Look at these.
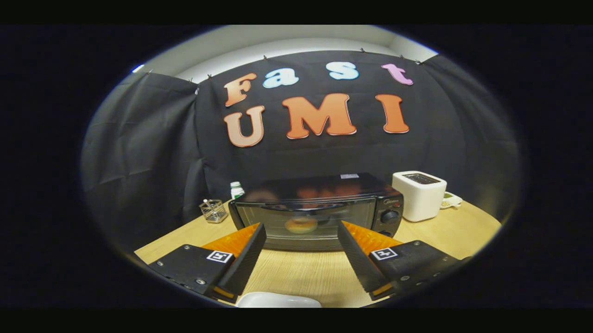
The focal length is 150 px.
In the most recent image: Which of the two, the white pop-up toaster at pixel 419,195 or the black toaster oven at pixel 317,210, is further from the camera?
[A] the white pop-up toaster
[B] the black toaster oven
A
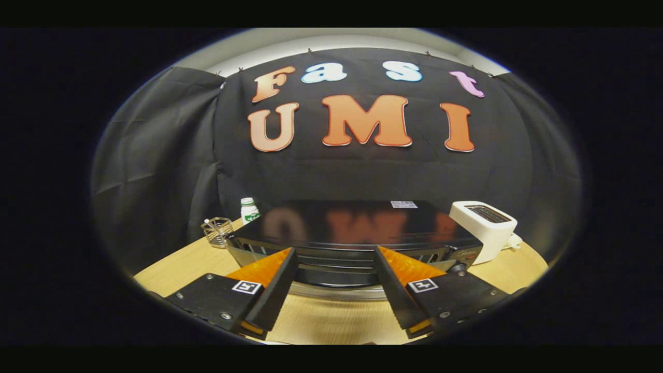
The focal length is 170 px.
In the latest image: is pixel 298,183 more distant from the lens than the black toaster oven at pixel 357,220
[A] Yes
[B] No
A
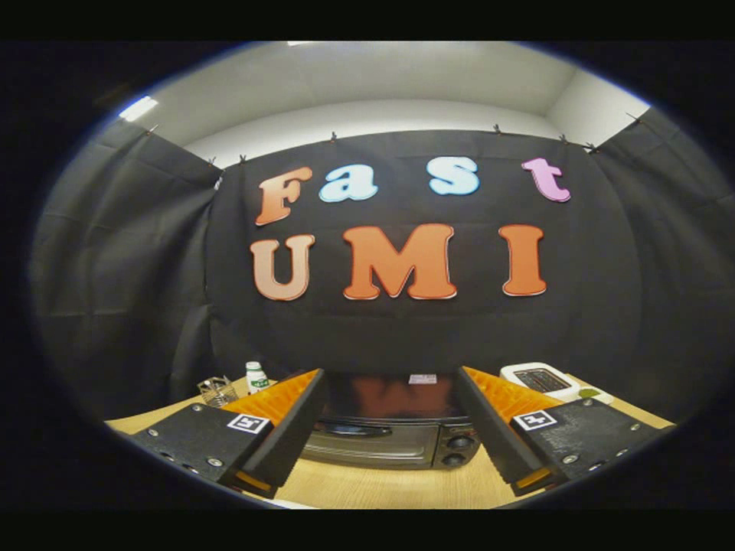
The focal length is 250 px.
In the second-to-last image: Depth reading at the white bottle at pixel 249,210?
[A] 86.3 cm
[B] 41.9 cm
B
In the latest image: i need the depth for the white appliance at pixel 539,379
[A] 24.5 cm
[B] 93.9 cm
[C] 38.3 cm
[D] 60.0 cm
C
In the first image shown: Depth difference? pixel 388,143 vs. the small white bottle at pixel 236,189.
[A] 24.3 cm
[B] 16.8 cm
B
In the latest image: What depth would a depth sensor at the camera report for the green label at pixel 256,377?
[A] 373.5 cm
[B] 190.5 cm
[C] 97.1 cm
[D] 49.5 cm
D
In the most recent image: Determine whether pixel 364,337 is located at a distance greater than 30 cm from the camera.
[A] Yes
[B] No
A
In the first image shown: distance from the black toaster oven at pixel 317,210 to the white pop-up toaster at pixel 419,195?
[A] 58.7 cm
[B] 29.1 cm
B
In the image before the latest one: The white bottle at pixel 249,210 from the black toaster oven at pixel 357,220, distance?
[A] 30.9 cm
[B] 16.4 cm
A
